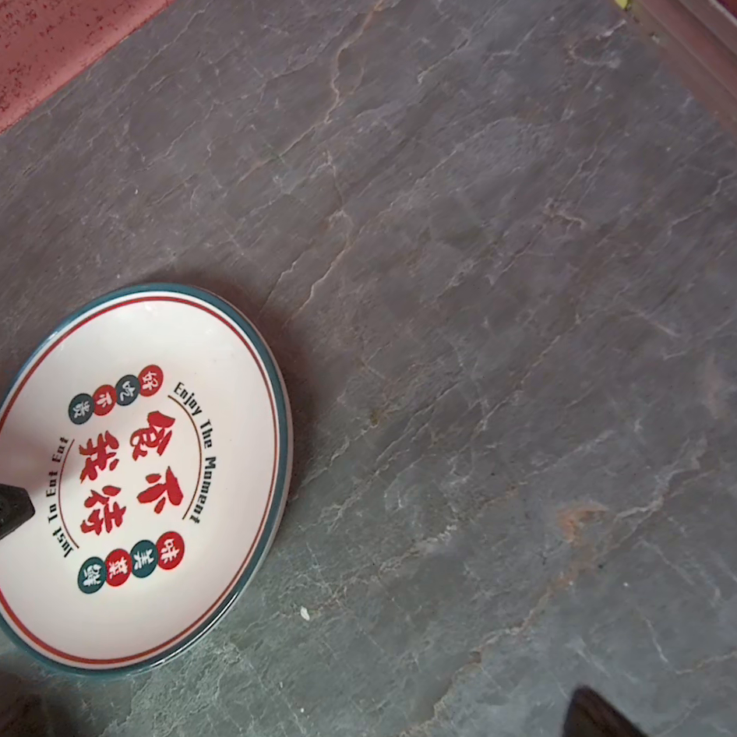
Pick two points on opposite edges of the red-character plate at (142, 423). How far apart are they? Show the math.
Physical size ≈ 19.4 cm
Opposite edges: (132, 669), (138, 287)
Size in pixels = sqrt((138 - 132)^2 + (669 - 287)^2) = 382 px
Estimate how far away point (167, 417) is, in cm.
29.9
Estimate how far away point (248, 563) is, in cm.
23.9
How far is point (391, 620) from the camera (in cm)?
24.3
